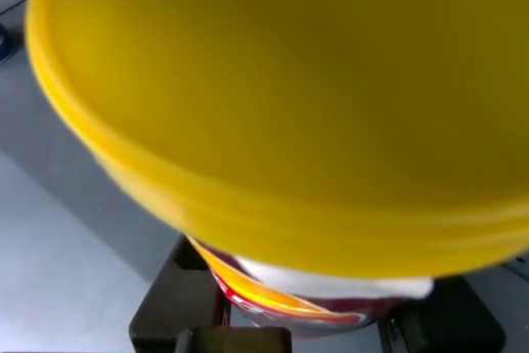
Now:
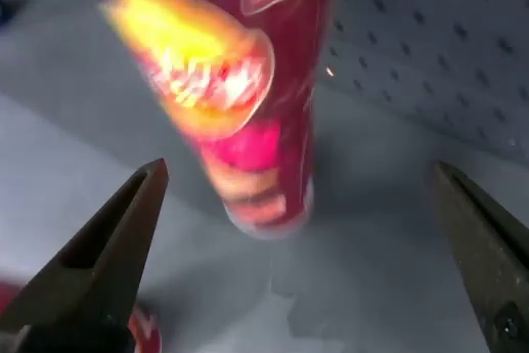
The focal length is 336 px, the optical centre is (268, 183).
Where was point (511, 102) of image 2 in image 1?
out of view
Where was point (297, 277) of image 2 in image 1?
out of view
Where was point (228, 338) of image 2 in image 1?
out of view
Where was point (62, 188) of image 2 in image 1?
[34, 265]
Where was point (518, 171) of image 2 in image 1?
out of view
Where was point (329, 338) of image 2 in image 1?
out of view
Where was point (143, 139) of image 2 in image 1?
[135, 215]
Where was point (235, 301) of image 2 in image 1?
out of view
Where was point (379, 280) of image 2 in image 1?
out of view
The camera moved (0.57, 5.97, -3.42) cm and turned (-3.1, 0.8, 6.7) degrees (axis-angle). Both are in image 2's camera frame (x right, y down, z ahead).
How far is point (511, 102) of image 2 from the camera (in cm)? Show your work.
Same point in image 1: out of view, so can't triangulate
Depth by eye ≈ 22.8 cm
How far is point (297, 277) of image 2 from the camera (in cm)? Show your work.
Same point in image 1: out of view, so can't triangulate
Depth by eye ≈ 22.9 cm
